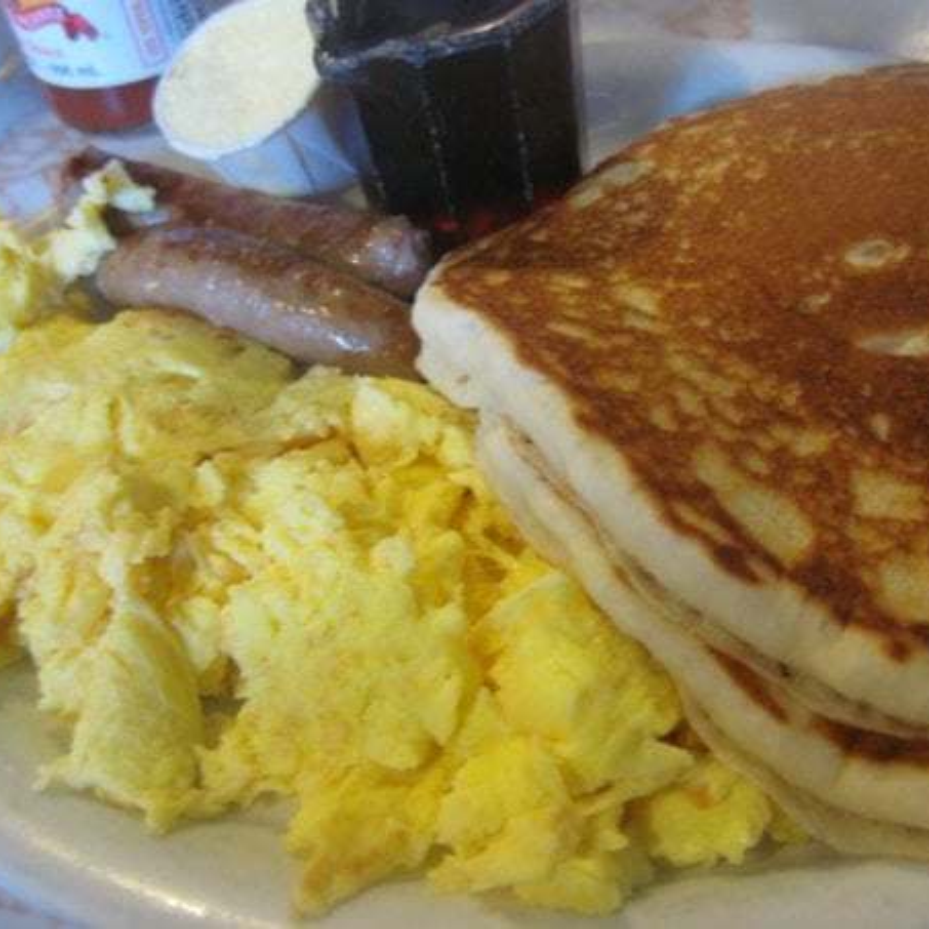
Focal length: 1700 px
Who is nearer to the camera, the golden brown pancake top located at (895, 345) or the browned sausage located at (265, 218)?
Looks like the golden brown pancake top.
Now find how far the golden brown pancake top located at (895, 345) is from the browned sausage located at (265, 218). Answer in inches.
~5.9 in
